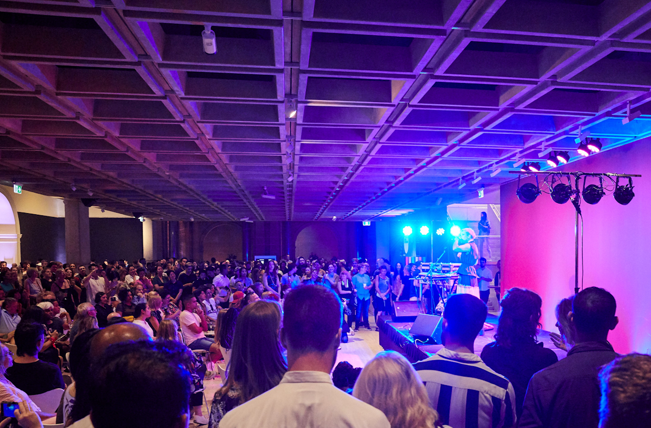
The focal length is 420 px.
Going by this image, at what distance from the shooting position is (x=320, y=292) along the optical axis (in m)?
1.42

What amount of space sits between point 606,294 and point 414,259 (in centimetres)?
1569

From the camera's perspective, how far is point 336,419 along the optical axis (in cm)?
113

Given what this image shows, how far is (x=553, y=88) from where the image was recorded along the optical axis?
3.90 meters

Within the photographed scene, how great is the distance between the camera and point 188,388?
1058 millimetres

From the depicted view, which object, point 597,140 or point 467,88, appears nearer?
point 467,88

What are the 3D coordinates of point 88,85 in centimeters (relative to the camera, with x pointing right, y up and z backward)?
(-223, 120, -391)

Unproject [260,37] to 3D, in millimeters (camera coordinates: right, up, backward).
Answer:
(-538, 1456, -3418)

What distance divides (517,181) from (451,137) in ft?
13.6

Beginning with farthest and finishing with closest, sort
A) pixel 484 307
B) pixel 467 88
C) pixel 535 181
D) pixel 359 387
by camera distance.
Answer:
1. pixel 535 181
2. pixel 467 88
3. pixel 484 307
4. pixel 359 387

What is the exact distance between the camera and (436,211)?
15328 mm

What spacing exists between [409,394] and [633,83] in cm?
383

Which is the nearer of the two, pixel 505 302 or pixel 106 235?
pixel 505 302

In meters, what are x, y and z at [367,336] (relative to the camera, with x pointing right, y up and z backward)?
(0.95, -2.75, -9.35)

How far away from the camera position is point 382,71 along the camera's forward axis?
345 cm

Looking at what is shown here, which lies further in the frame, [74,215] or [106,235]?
[106,235]

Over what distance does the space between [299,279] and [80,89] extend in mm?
8074

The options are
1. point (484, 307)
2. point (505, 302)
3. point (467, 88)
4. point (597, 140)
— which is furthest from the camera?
point (597, 140)

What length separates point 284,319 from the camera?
4.57 feet

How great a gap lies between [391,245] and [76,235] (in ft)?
51.8

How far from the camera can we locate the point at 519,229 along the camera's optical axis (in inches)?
363

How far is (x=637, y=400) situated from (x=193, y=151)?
613 centimetres

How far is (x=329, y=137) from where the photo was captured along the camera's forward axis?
582 cm
